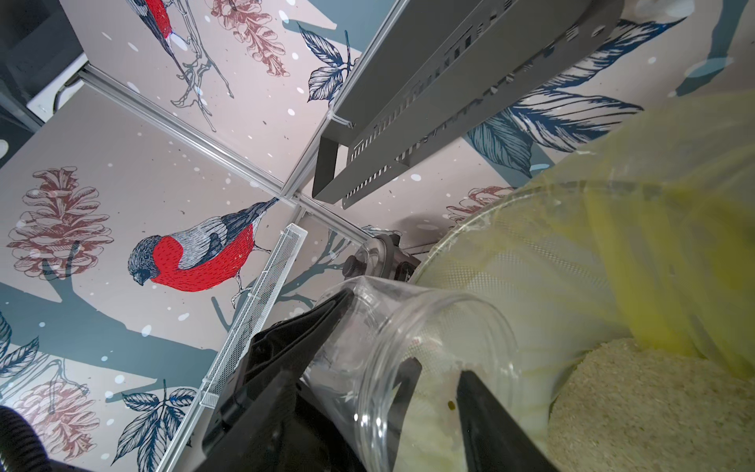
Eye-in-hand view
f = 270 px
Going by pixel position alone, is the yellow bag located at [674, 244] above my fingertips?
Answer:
yes
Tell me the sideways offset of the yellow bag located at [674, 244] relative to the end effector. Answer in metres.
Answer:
right: 0.161 metres
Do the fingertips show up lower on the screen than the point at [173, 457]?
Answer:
no
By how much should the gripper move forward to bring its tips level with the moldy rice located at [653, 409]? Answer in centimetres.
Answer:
roughly 10.0 centimetres
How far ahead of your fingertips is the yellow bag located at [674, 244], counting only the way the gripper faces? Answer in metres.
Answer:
roughly 0.064 metres
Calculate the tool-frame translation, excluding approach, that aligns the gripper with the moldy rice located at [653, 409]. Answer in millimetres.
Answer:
right: 271 millimetres / down: 172 millimetres
